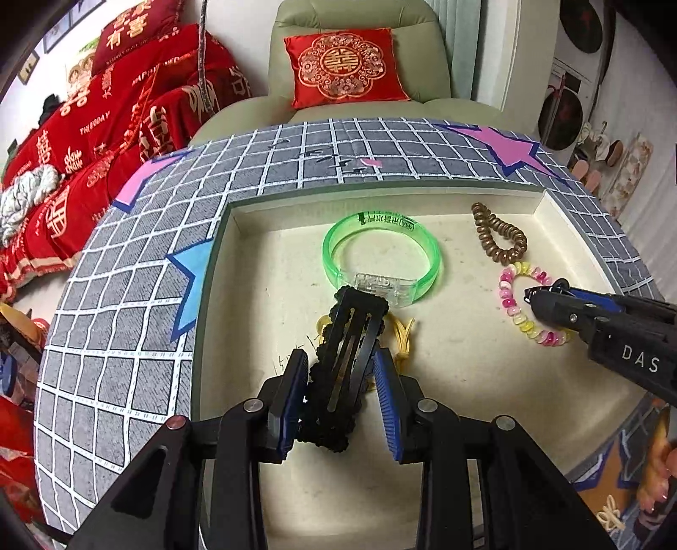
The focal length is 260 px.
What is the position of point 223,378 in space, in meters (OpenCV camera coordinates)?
(-0.062, 0.047, 0.121)

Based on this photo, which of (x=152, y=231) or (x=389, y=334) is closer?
(x=389, y=334)

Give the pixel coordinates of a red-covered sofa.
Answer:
(85, 127)

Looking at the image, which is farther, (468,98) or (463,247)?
(468,98)

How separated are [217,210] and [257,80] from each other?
4.787 feet

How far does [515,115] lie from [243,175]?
123.4 cm

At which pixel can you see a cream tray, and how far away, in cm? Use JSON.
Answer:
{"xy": [220, 271], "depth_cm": 14.6}

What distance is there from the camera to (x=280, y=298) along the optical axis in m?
0.160

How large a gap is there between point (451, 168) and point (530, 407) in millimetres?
253

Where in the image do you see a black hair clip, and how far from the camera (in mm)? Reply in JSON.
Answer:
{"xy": [347, 360], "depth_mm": 122}

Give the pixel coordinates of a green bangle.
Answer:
[381, 258]

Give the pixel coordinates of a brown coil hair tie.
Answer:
(499, 239)

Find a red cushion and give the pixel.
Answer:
(343,64)

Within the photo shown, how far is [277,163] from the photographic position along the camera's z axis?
26.4cm

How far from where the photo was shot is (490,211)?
189mm

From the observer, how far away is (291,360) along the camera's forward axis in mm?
100

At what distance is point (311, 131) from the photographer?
0.319 m

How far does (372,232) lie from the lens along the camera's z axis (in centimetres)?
18.8

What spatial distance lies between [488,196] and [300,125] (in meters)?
0.294

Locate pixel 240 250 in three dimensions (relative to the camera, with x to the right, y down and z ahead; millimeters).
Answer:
(-72, -28, 176)

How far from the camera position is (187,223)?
21.5 cm

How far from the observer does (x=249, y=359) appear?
13.7 centimetres

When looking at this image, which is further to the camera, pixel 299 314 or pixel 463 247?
pixel 463 247
